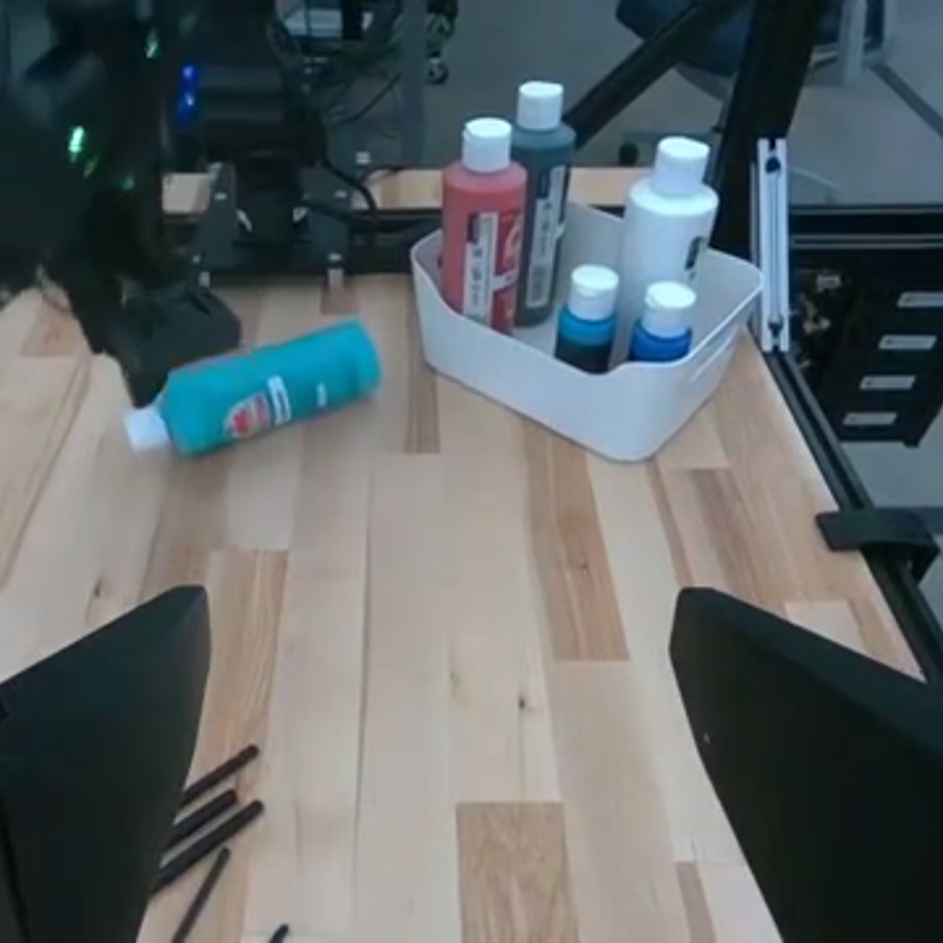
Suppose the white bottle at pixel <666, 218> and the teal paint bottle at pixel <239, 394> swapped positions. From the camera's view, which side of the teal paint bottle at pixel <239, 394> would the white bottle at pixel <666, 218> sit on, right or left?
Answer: left
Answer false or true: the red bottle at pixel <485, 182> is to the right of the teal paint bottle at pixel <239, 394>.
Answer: true
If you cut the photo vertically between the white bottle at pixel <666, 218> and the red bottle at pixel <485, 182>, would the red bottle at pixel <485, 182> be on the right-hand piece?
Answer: no
